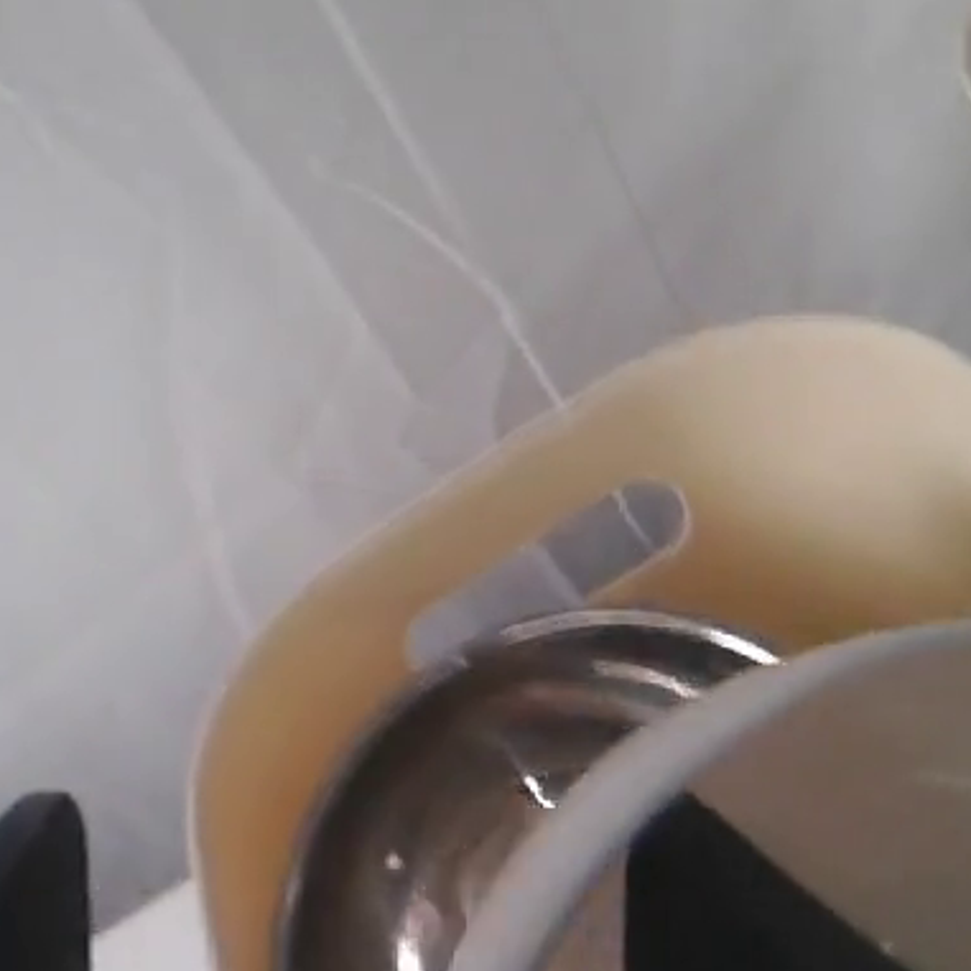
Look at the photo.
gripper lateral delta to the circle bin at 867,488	11.3 cm right.
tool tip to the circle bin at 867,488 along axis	16.0 cm.
